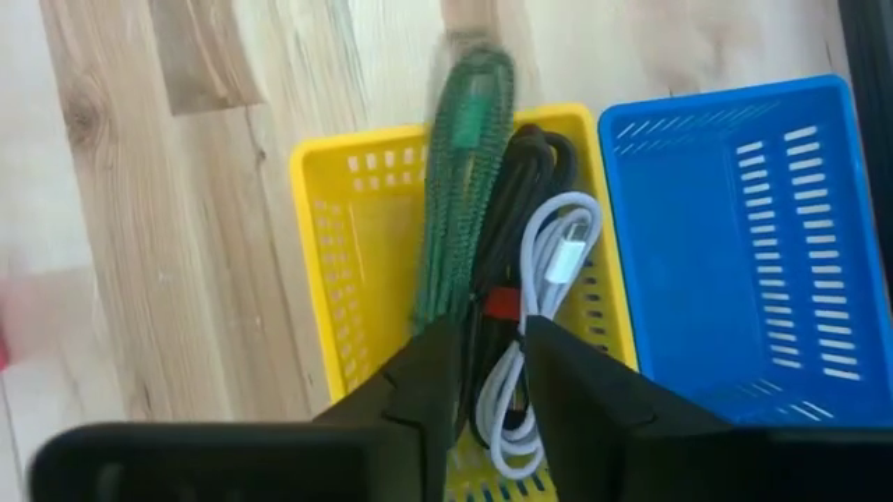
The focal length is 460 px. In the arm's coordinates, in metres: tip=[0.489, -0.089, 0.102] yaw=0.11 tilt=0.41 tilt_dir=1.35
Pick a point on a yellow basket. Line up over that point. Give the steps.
Yellow basket: at (343, 265)
Where the gripper would land: (455, 309)
Error right in the picture ≈ -0.042 m
Error up in the picture ≈ 0.016 m
Picture right, in the arm's axes = (cos(yaw), sin(yaw)) = (cos(0.11), sin(0.11)) = (0.994, 0.110)
Picture up, in the arm's axes = (-sin(yaw), cos(yaw)) = (-0.110, 0.994)
Move = error right × picture right + error up × picture up = -0.042 × (0.994, 0.110) + 0.016 × (-0.110, 0.994) = (-0.044, 0.011) m
New position = tip + move = (0.489, -0.089) + (-0.044, 0.011) = (0.445, -0.078) m
Length of the move = √((-0.044)² + 0.011²) = 0.045 m
Lined up to begin with (within 0.02 m)? 0.045 ≥ 0.02, so no
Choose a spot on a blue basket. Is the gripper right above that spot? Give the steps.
Blue basket: at (740, 239)
Where the gripper would land: (455, 309)
Error right in the picture ≈ 0.161 m
Error up in the picture ≈ 0.030 m
Picture right, in the arm's axes = (cos(yaw), sin(yaw)) = (cos(0.11), sin(0.11)) = (0.994, 0.110)
Picture up, in the arm's axes = (-sin(yaw), cos(yaw)) = (-0.110, 0.994)
Move = error right × picture right + error up × picture up = 0.161 × (0.994, 0.110) + 0.030 × (-0.110, 0.994) = (0.157, 0.048) m
New position = tip + move = (0.489, -0.089) + (0.157, 0.048) = (0.646, -0.041) m
Length of the move = √(0.157² + 0.048²) = 0.164 m
Lined up (within 0.02 m)? 0.164 ≥ 0.02, so no
